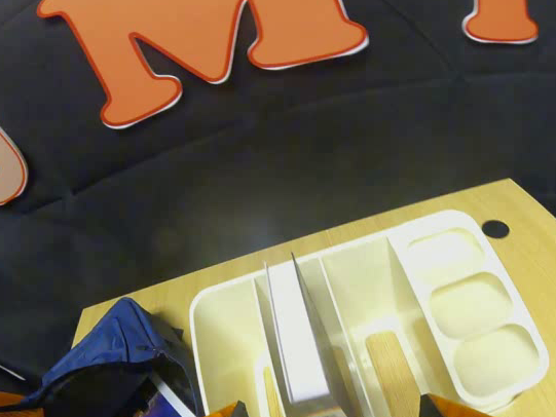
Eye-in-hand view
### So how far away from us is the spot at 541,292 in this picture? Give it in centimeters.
About 38.3 centimeters.

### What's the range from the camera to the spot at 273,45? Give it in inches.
About 14.5 inches.

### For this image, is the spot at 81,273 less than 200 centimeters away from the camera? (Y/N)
Y.

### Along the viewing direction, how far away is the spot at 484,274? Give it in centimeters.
About 28.2 centimeters.

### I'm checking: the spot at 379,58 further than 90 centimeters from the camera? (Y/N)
N.

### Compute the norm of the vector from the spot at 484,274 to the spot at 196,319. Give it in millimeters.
About 327 millimeters.

